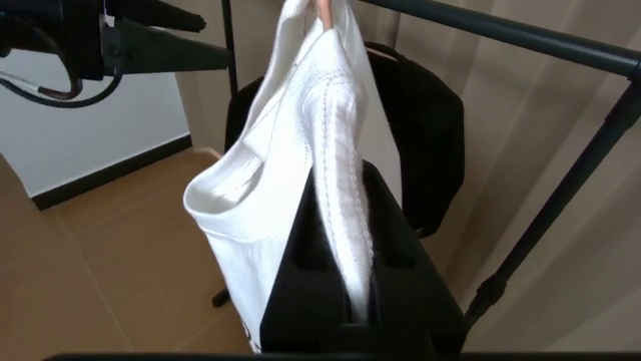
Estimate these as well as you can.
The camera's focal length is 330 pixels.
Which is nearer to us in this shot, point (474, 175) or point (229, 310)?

point (474, 175)

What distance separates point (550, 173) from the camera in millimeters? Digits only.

630

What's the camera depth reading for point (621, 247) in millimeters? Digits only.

602

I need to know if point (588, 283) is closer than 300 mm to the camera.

no

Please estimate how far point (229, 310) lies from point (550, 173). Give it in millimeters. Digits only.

1142

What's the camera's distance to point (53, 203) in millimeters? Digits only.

1557

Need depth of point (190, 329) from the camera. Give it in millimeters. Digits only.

1183

